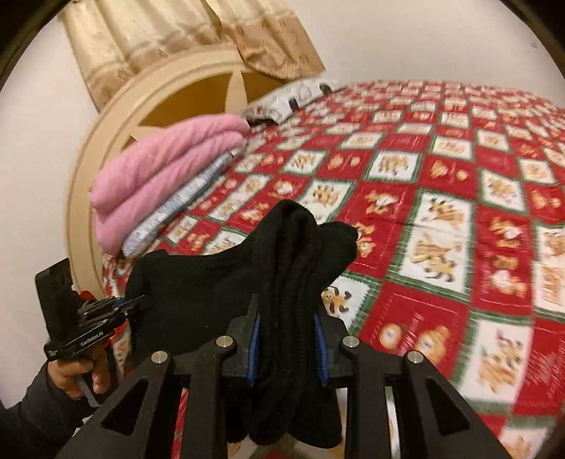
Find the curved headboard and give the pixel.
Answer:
[117,117]

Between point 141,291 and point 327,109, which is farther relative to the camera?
point 327,109

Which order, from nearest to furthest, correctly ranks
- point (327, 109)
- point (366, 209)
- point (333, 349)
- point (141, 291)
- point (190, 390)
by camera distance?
point (190, 390)
point (333, 349)
point (141, 291)
point (366, 209)
point (327, 109)

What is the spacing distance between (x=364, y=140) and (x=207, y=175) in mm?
426

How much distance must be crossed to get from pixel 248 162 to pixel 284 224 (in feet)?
1.650

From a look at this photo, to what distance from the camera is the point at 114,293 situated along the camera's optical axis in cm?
42.4

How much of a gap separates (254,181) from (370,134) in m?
0.284

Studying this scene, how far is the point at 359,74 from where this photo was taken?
1398mm

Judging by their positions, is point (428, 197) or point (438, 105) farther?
point (438, 105)

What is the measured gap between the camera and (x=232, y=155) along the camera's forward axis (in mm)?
610

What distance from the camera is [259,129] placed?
0.799 m

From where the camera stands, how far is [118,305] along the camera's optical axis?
210 mm

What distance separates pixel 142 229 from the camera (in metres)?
0.465

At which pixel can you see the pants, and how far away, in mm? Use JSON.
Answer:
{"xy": [283, 268], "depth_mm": 109}

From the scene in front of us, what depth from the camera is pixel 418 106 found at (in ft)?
1.497

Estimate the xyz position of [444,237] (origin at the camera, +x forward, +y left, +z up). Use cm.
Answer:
(19.6, -17.9, 0.6)

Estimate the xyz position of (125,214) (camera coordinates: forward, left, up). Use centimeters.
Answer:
(43.7, 40.1, 7.2)

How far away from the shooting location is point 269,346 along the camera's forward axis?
0.098 m

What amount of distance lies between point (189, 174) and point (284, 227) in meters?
0.522
